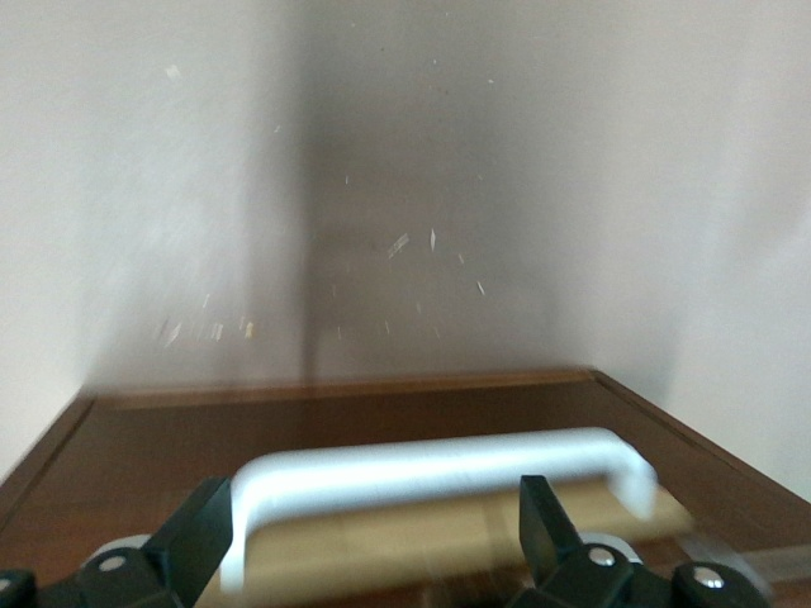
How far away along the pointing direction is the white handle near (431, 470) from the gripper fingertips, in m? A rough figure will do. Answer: 0.05
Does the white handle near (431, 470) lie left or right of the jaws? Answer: right
